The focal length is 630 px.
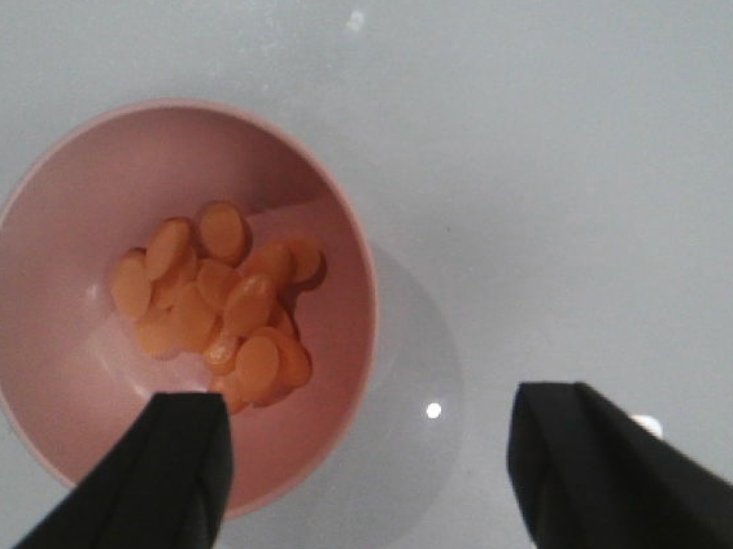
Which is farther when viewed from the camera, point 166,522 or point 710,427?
point 710,427

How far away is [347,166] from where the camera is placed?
25.4cm

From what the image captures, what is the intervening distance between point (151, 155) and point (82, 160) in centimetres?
2.3

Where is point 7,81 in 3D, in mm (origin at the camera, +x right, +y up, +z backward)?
(-155, 83, -275)

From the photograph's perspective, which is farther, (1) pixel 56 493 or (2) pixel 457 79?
(1) pixel 56 493

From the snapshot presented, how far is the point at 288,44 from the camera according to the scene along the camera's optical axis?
25.7 cm

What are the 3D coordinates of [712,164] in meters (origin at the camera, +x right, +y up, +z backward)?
(0.126, 0.040, -0.233)

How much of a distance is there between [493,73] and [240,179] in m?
0.11

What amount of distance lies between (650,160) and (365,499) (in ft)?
0.56

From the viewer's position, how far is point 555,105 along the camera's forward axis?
0.792 feet

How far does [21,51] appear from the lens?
274 mm

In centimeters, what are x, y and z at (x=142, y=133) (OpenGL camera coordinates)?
(-7.8, 4.9, -22.2)

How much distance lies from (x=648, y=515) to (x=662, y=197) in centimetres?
17.6

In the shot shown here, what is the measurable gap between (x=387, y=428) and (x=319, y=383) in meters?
0.03

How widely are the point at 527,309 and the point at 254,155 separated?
0.12 m

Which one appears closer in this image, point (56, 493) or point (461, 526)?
point (461, 526)

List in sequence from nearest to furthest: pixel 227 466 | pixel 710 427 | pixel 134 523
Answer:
1. pixel 134 523
2. pixel 227 466
3. pixel 710 427

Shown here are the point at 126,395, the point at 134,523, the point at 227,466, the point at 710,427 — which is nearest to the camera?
the point at 134,523

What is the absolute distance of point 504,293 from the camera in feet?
0.81

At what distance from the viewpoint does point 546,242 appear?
0.798ft

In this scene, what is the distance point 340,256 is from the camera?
240 millimetres

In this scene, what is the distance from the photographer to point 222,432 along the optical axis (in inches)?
4.07

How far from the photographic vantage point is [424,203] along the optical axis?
24.9cm
